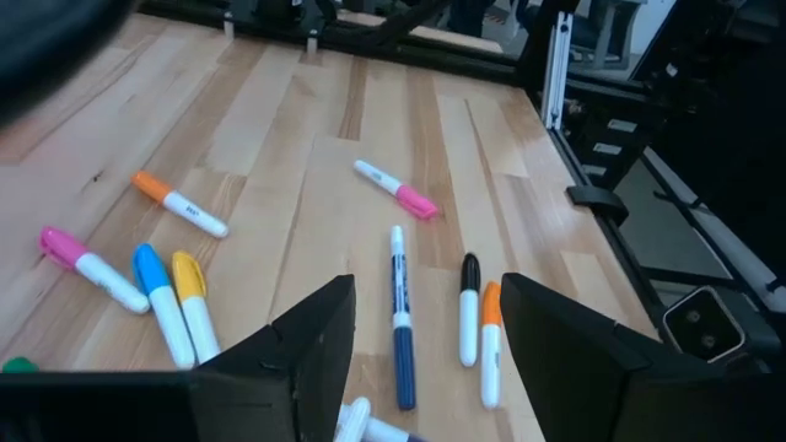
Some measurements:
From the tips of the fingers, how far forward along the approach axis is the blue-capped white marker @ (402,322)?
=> Estimated 109 millimetres.
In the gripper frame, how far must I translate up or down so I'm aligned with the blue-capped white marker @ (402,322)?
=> It's 82 millimetres down.
